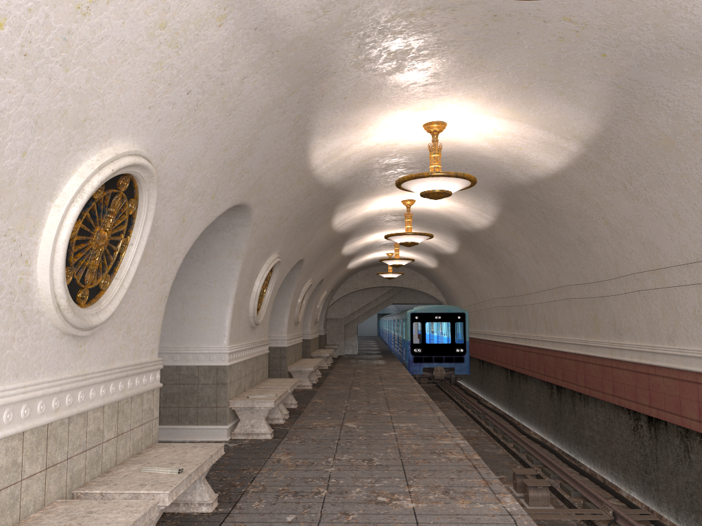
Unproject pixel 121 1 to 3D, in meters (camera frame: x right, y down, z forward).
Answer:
(-1.08, -1.24, 2.87)

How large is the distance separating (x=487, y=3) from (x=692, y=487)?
6.07 m

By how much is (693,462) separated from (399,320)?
19.0 metres

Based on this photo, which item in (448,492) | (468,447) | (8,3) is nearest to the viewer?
(8,3)

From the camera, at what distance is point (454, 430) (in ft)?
28.4

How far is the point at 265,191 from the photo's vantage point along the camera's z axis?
23.0ft

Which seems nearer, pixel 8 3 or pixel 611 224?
pixel 8 3

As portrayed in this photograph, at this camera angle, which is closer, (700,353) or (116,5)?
(116,5)

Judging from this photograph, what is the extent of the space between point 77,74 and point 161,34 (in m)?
0.57

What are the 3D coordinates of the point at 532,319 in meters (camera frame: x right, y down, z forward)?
(4.05, 1.26, 13.57)

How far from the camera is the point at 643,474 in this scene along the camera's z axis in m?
8.47

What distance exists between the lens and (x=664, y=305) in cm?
750

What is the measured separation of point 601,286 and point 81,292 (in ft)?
25.6

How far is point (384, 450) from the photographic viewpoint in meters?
7.33

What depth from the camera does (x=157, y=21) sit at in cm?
320

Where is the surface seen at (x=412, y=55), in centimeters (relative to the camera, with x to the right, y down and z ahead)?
(56, -189, 553)

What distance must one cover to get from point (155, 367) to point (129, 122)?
2419 mm

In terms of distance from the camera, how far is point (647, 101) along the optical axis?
215 inches

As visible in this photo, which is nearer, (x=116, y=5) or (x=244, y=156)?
(x=116, y=5)

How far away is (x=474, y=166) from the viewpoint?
9303mm

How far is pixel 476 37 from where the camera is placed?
17.4ft

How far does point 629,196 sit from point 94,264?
594 cm

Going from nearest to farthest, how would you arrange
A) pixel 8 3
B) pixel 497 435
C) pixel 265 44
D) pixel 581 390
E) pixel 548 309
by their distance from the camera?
pixel 8 3, pixel 265 44, pixel 581 390, pixel 548 309, pixel 497 435
